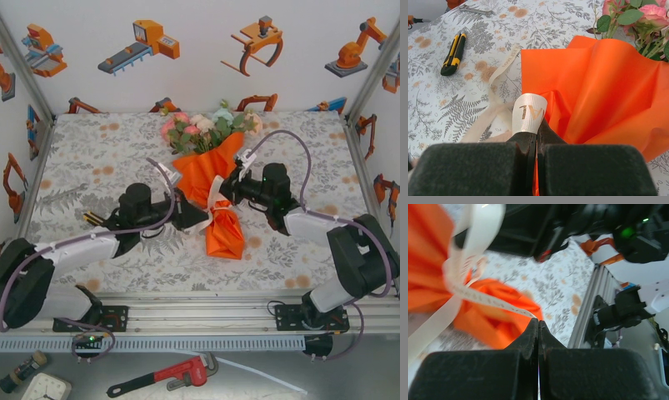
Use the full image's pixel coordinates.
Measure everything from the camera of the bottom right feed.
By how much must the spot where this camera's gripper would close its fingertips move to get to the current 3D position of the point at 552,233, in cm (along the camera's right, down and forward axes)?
(1.4, -8.6, 0.5)

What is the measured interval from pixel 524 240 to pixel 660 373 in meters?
0.76

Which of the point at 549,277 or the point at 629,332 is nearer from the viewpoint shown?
the point at 549,277

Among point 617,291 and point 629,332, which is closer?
point 629,332

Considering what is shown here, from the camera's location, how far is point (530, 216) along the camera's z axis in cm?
15.0

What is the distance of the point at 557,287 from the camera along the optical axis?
1.454 ft

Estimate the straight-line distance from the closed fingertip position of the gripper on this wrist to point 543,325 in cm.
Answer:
2.5

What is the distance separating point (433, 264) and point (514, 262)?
197mm

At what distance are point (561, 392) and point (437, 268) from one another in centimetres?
23.7

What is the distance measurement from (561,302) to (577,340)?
0.11 m

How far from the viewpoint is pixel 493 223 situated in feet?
0.45

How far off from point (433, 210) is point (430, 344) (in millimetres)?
182

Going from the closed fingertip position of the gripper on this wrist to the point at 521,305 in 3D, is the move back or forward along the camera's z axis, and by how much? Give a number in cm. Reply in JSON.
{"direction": "forward", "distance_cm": 10.9}

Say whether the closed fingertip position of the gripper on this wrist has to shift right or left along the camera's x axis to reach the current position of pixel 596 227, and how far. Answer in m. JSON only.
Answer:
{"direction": "right", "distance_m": 0.070}

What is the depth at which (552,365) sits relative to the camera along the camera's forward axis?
33 millimetres

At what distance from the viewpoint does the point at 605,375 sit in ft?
0.10

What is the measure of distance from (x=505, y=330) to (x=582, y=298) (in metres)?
0.33

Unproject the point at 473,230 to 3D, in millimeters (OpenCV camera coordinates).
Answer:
(-52, -59, 130)

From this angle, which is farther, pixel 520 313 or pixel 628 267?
pixel 628 267

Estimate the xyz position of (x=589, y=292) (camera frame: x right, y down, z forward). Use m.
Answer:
(0.176, -0.035, 0.537)

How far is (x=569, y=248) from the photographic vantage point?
56.9cm

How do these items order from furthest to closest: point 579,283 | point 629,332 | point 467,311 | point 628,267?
1. point 628,267
2. point 629,332
3. point 579,283
4. point 467,311

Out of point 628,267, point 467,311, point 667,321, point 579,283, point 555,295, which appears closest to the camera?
point 467,311

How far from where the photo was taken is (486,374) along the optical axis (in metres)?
0.03

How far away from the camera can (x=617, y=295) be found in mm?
426

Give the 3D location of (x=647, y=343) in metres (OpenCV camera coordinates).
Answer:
(0.459, 0.173, 0.658)

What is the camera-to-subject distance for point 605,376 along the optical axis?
30 mm
